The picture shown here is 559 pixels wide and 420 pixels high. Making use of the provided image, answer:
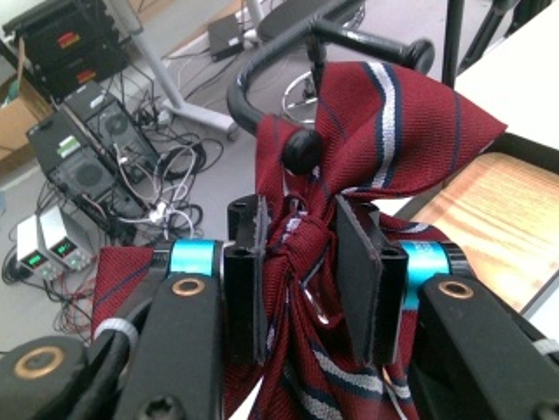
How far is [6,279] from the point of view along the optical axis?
1.446 meters

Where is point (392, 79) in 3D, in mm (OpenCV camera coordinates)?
(28, -33, 96)

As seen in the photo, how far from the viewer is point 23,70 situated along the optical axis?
207.4 cm

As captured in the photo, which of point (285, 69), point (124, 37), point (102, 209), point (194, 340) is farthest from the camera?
point (124, 37)

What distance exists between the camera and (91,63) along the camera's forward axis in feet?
7.477

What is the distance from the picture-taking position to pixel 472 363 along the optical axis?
53 millimetres

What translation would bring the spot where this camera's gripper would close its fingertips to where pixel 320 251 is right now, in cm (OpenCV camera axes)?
(0.6, 0.4, -0.9)

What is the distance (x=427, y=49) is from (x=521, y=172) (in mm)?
239

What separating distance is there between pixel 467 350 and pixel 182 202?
4.669 ft

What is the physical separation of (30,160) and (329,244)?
237.7cm

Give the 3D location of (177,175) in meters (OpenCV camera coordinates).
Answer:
(-0.415, -0.138, 1.522)

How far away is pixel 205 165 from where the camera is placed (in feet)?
4.968

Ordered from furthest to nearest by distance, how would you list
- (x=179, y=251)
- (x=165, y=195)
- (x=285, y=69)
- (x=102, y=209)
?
(x=285, y=69), (x=165, y=195), (x=102, y=209), (x=179, y=251)

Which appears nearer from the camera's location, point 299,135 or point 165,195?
point 299,135

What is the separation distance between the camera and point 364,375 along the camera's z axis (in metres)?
0.090

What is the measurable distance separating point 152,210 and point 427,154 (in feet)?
4.600

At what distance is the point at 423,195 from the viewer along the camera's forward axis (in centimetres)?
28.8

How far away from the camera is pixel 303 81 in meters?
1.578

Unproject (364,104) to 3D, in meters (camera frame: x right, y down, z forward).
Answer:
(0.022, -0.028, 0.100)

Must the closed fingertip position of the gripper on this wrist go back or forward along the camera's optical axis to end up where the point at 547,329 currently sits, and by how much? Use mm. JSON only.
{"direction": "forward", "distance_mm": 115}

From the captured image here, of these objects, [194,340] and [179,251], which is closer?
[194,340]

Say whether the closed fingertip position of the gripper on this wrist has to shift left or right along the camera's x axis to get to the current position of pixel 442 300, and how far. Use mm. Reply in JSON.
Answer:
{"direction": "right", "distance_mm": 23}

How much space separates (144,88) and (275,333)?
2250mm

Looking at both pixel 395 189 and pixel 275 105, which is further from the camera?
pixel 275 105

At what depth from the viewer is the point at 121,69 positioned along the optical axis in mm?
2396

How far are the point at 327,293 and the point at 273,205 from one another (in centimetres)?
3.1

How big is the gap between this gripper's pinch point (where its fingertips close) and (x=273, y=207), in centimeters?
1.1
